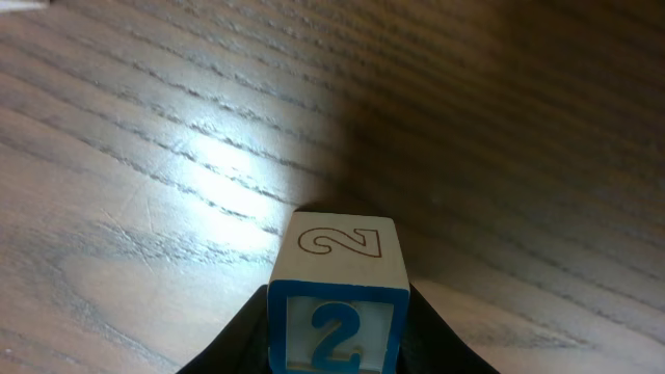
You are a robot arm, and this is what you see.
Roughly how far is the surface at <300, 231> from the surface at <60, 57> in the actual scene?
approx 76 mm
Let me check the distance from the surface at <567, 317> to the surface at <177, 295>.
Looks like 130 mm.
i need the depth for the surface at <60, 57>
86 mm.
